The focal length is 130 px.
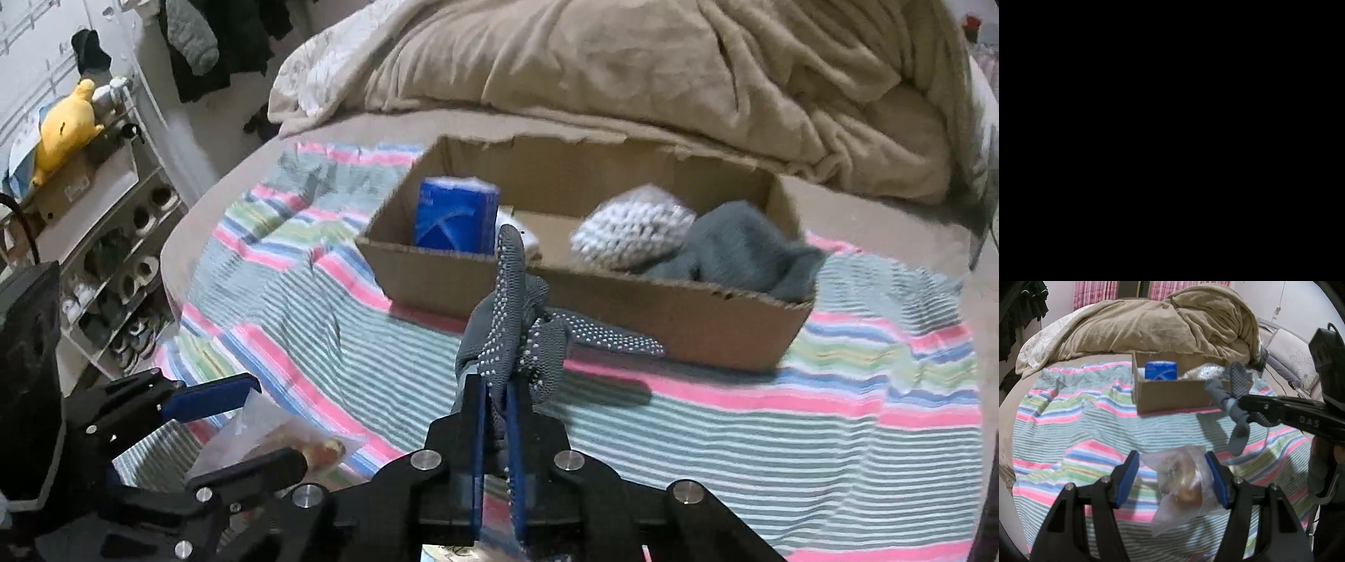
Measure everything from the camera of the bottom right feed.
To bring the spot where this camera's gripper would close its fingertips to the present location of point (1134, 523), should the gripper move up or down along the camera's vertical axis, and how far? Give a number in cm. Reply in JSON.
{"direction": "down", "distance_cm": 6.3}

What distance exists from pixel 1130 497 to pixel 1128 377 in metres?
0.25

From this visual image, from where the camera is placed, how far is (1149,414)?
0.23 m

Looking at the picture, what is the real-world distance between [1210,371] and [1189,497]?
243 mm

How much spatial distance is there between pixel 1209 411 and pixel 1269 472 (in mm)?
170

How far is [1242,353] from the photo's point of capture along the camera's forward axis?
1.753 feet

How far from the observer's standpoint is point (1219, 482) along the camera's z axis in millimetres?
76

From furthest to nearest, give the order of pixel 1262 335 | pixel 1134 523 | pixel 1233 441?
pixel 1262 335
pixel 1233 441
pixel 1134 523

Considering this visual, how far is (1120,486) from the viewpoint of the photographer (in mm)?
70

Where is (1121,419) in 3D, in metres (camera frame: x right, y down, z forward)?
(-0.081, -0.002, 0.207)

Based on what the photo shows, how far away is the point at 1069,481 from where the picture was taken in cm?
9.1

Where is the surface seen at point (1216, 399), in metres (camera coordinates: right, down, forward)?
(0.063, -0.029, 0.174)

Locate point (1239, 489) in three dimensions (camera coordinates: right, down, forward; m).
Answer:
(0.041, 0.041, 0.064)

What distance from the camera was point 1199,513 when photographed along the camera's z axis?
8.8 cm

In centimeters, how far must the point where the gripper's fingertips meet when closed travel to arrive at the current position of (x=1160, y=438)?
6.9

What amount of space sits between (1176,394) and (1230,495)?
0.567 ft

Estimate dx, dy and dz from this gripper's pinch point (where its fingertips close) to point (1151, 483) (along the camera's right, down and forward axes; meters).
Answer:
(-0.025, 0.047, 0.029)

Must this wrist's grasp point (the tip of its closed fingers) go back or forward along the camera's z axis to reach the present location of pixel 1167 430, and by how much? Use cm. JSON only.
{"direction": "forward", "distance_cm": 7.7}

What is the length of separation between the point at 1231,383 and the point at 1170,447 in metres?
0.13

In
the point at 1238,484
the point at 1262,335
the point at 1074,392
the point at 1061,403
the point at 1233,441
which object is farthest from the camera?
the point at 1262,335

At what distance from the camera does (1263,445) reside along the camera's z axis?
0.734 ft

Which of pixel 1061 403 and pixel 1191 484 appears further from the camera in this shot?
pixel 1061 403

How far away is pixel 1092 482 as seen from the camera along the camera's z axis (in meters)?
0.11

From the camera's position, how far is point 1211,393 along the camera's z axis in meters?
0.18

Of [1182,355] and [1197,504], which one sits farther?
[1182,355]

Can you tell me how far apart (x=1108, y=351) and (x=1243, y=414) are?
0.51 m

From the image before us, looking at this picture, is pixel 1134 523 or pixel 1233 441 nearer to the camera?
pixel 1134 523
